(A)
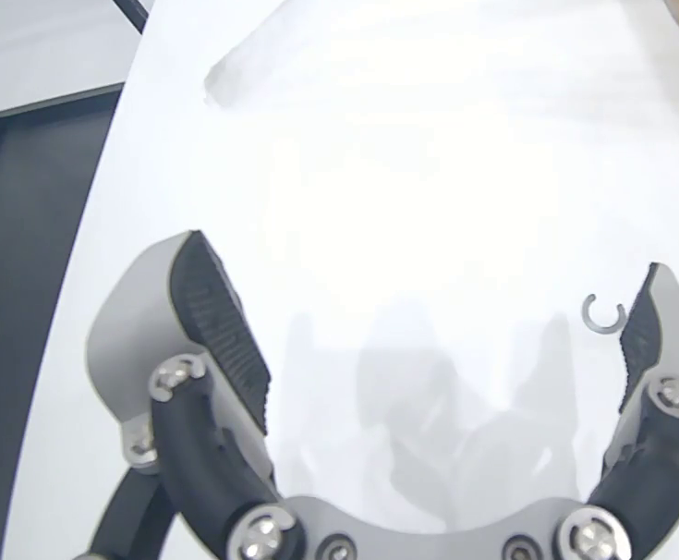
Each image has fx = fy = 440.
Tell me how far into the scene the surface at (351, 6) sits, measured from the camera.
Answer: Judging by eye, the surface at (351, 6) is 29.4 cm from the camera.
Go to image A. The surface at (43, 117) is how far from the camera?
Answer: The distance from the camera to the surface at (43, 117) comes out to 72.8 cm.
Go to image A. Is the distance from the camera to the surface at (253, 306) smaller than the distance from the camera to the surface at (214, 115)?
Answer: Yes.
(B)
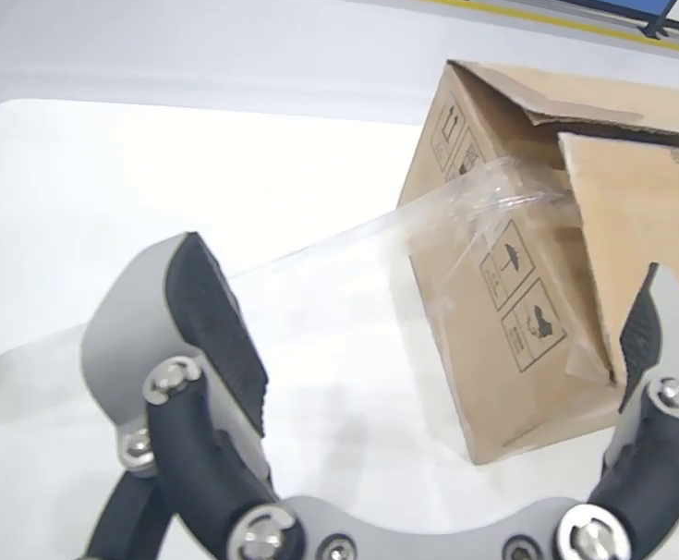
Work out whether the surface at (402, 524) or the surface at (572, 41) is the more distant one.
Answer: Between the surface at (402, 524) and the surface at (572, 41), the greater distance from the camera belongs to the surface at (572, 41).
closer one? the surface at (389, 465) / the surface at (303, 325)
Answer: In the depth comparison of the surface at (389, 465) and the surface at (303, 325), the closer one is the surface at (389, 465).
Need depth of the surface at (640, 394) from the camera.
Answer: The estimated depth of the surface at (640, 394) from the camera is 7.8 cm.
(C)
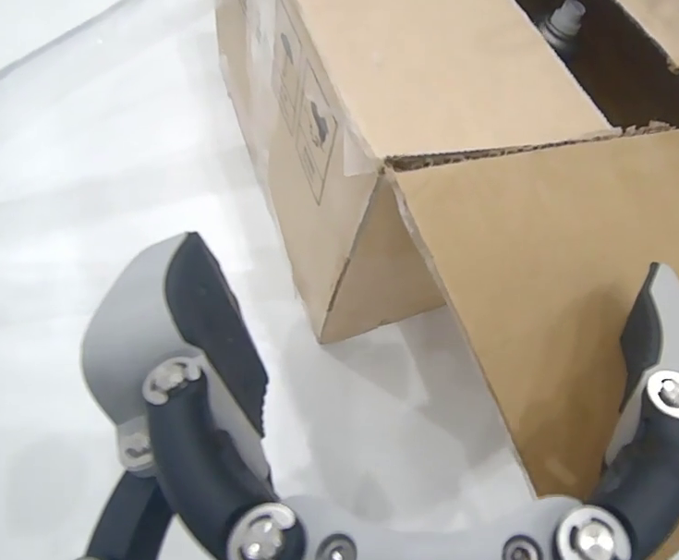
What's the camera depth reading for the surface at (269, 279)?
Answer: The surface at (269, 279) has a depth from the camera of 28.7 cm.
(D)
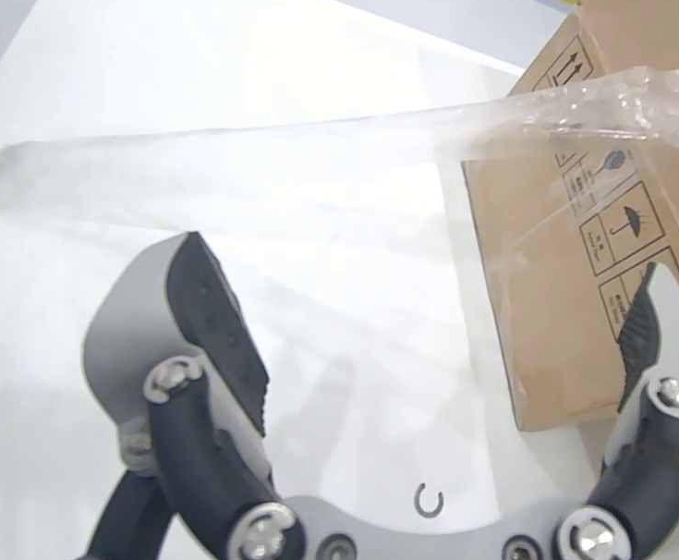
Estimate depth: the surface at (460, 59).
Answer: The image puts the surface at (460, 59) at a depth of 45.0 cm.
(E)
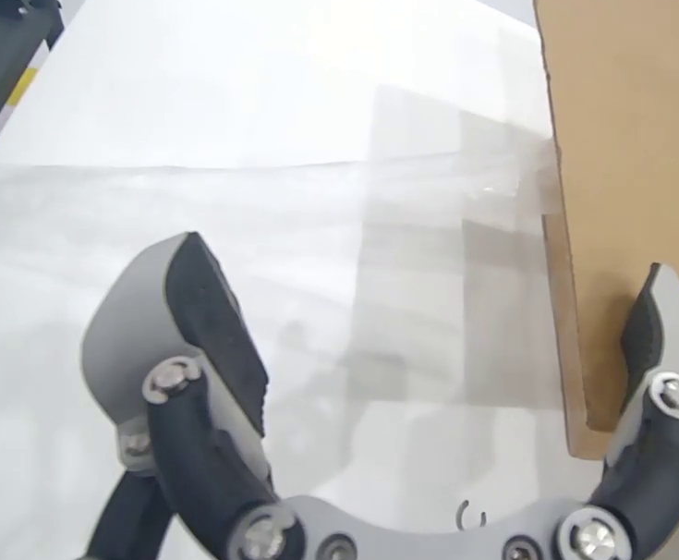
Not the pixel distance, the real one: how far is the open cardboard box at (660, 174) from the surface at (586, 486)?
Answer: The actual distance between the open cardboard box at (660, 174) and the surface at (586, 486) is close to 20.9 cm.
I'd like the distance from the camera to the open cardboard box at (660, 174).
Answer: The image puts the open cardboard box at (660, 174) at a depth of 14.3 cm.
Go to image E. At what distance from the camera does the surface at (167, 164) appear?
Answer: In camera coordinates, the surface at (167, 164) has a depth of 26.8 cm.
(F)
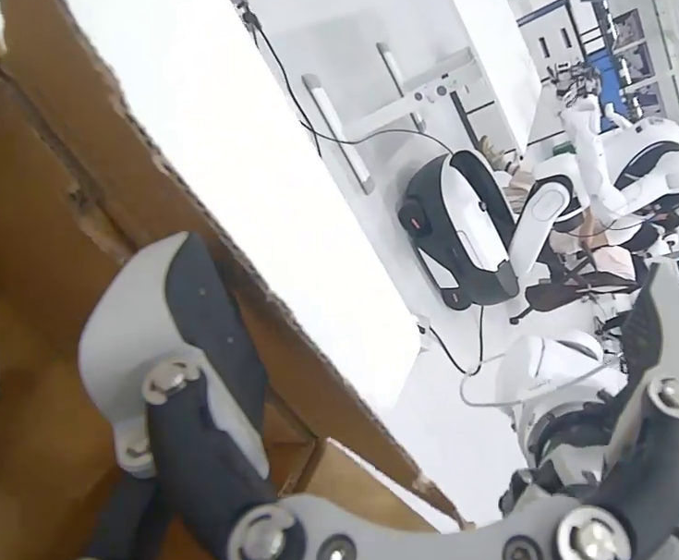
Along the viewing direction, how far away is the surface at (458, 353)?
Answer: The camera depth at the surface at (458, 353) is 201.5 cm.
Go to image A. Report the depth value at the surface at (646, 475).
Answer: The camera depth at the surface at (646, 475) is 6.4 cm.
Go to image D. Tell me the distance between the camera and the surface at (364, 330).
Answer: Judging by eye, the surface at (364, 330) is 29.3 cm from the camera.
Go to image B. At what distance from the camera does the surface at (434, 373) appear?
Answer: The surface at (434, 373) has a depth from the camera of 34.1 cm.
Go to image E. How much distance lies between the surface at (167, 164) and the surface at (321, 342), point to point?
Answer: The direct distance between the surface at (167, 164) and the surface at (321, 342) works out to 13.5 cm.
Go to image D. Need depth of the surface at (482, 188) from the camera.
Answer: The surface at (482, 188) sits 34.7 cm from the camera.
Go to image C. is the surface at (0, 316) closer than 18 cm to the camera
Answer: No.
